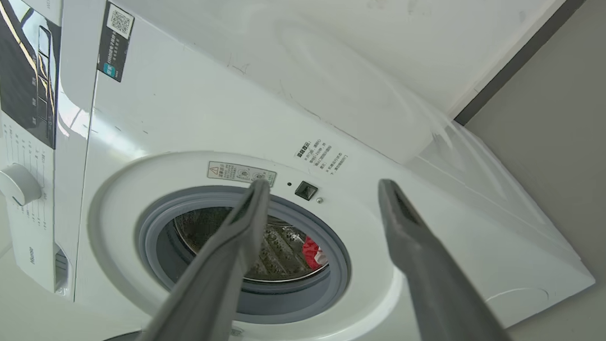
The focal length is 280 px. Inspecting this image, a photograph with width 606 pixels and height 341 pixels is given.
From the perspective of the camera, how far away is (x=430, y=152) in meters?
0.384

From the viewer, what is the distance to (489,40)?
2.333 feet

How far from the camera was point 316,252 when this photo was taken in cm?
57.3

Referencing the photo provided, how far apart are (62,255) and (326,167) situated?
47.2cm

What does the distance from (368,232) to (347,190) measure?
95 mm

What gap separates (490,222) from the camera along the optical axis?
0.320 meters

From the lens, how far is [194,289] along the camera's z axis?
6.8 centimetres

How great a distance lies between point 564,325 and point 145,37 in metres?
0.689

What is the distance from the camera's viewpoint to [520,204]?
0.450 meters

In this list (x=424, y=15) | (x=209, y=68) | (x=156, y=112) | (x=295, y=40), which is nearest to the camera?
(x=209, y=68)

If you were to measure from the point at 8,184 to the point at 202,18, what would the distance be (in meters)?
0.330

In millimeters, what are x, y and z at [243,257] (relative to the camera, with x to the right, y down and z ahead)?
(-18, 26, 84)

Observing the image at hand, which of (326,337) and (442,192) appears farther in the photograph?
(326,337)

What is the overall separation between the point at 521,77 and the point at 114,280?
106.0cm

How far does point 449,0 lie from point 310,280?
2.483 ft

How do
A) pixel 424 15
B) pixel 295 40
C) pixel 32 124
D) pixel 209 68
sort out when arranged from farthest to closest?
pixel 424 15
pixel 295 40
pixel 32 124
pixel 209 68

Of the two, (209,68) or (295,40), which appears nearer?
(209,68)

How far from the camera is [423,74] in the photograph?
0.786 m

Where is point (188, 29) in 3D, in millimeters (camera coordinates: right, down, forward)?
(-104, -129, 256)

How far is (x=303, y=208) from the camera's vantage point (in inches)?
14.31

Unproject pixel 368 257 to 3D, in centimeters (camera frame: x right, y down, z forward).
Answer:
(9.8, 12.9, 40.6)

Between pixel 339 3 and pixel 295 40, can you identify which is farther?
pixel 339 3

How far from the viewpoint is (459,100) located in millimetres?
817
